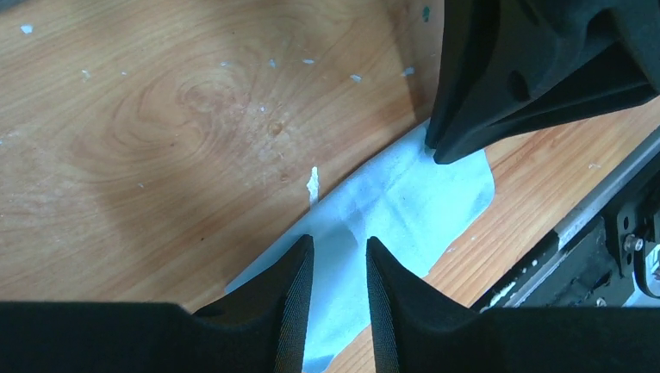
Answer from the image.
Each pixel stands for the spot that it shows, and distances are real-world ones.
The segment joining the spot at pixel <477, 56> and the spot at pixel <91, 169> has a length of 12 cm.
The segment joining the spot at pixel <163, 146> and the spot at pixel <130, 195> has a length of 2 cm.
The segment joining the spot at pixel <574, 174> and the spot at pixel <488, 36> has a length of 17 cm.
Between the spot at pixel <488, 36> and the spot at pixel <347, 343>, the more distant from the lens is the spot at pixel <347, 343>.
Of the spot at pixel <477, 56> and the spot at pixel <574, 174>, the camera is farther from the spot at pixel <574, 174>.
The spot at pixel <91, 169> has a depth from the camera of 11 cm.
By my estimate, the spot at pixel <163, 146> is 12 cm from the camera.
